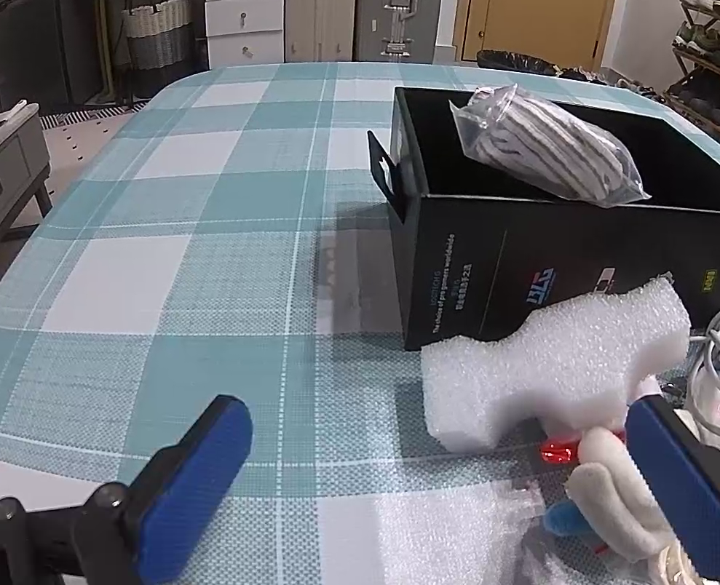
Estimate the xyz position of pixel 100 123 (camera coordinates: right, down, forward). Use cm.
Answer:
(-115.1, -68.6, 159.0)

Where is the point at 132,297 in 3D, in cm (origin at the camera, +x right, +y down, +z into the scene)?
(-11.6, 0.4, 20.6)

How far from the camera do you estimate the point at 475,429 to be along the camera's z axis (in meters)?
0.131

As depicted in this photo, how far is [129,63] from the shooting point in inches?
66.92

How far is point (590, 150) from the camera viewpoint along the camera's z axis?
4.94 inches

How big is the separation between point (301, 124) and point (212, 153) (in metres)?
0.085

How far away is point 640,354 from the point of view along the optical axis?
0.115 metres

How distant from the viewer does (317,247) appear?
23.6 centimetres

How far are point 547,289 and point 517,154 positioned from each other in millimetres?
56

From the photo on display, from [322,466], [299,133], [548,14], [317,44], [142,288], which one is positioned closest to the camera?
[322,466]

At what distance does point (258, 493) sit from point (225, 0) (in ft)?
6.382

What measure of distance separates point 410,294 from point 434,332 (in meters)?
0.024

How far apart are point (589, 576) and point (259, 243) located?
0.216 metres

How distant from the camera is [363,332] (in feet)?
0.630

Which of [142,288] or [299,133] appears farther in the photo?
[299,133]

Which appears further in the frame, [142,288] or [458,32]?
[458,32]

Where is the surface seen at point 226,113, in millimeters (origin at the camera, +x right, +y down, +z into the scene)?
(-133, -166, 388)

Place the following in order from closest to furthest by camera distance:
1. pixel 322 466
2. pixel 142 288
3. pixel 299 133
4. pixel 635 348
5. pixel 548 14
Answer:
1. pixel 635 348
2. pixel 322 466
3. pixel 142 288
4. pixel 299 133
5. pixel 548 14

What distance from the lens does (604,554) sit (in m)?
0.114

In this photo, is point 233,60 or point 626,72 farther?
point 626,72

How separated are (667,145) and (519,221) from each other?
0.545 feet

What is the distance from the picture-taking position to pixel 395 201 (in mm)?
183

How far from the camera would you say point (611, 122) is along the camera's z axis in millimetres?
225
